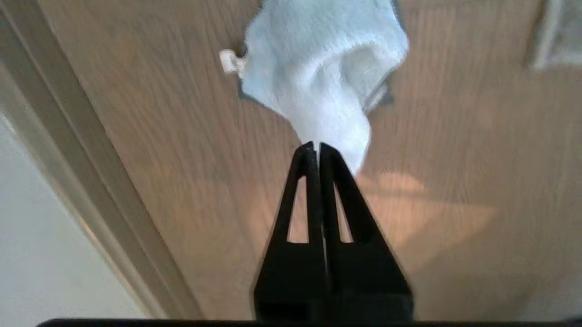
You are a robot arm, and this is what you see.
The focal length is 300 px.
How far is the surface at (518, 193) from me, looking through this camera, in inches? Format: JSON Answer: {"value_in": 12.2}
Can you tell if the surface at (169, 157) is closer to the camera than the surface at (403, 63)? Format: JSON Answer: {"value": false}
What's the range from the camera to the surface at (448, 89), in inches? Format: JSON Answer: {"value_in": 9.9}
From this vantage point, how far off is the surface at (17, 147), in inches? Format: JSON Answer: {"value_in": 9.2}
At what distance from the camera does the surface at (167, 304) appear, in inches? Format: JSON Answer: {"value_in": 16.6}
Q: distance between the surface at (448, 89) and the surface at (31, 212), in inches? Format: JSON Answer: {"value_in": 14.4}
